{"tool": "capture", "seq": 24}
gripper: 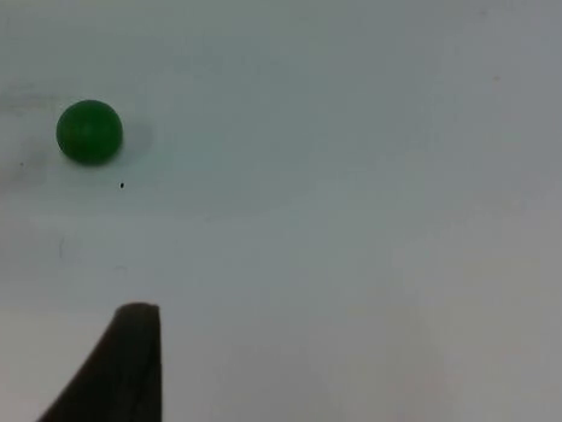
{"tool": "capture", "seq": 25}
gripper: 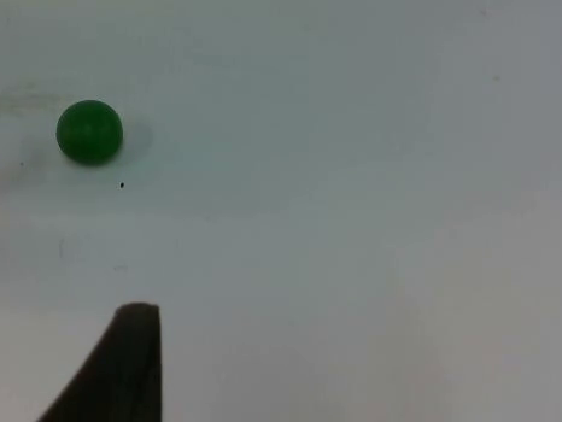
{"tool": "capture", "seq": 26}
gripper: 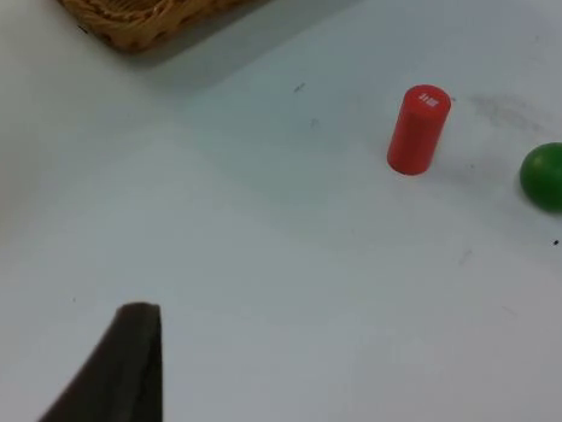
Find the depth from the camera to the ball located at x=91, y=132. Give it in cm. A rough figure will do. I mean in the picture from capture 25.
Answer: 47 centimetres
